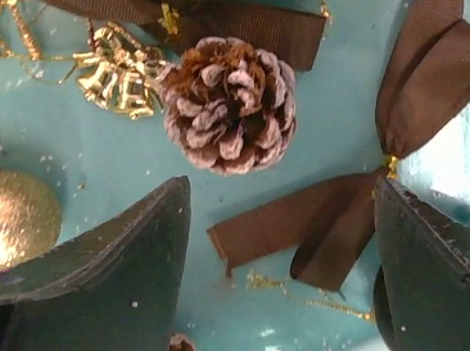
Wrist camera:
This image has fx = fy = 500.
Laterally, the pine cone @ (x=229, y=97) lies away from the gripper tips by 1.5 cm to the left.
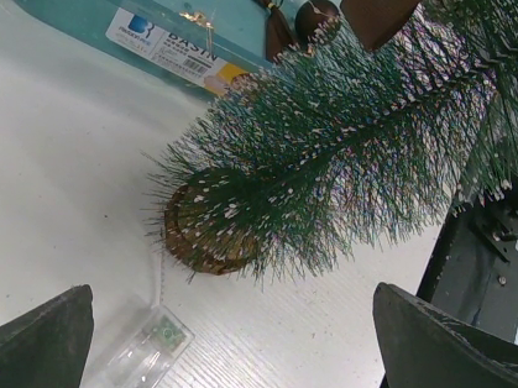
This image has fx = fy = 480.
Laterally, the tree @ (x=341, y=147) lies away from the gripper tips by 5.5 cm to the right.
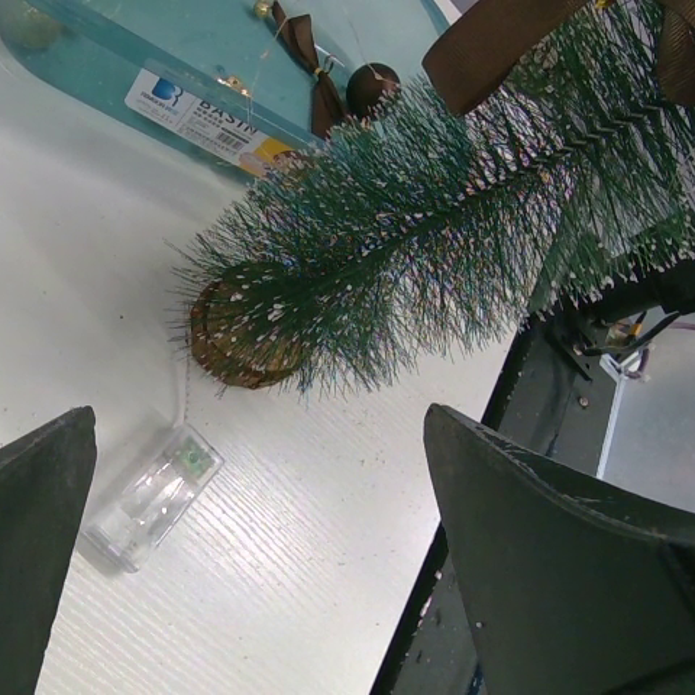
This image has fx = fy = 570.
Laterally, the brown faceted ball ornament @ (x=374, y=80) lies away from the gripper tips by 9.6 cm to the right.
